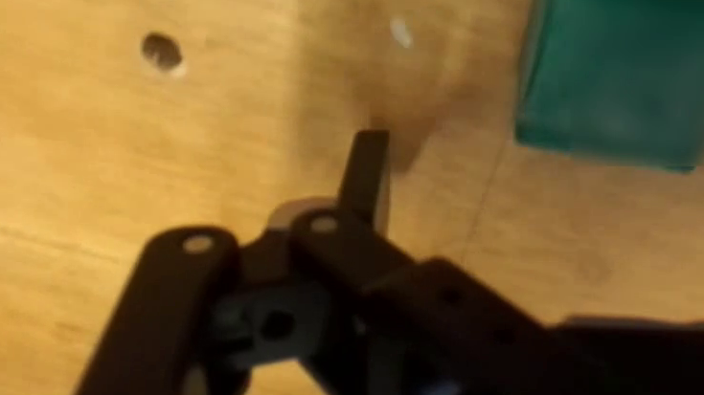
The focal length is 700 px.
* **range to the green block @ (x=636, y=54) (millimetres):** 108
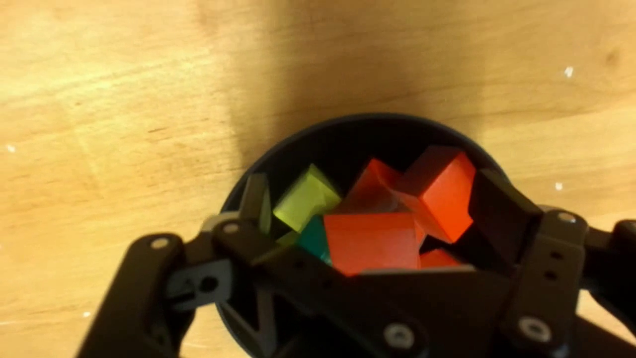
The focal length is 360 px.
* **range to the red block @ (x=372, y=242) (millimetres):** 186
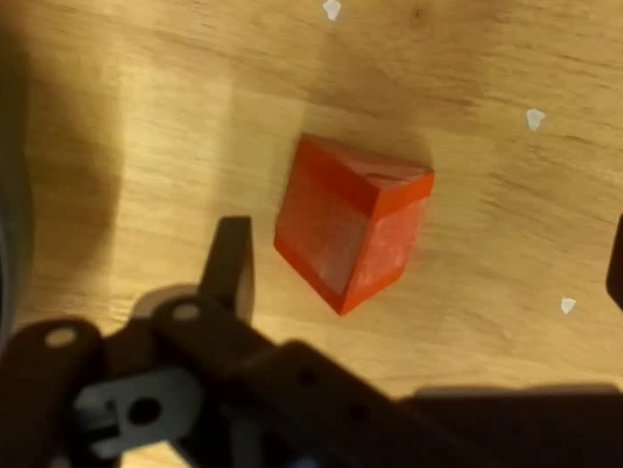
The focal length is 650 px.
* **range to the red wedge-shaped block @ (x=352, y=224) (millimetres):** 188
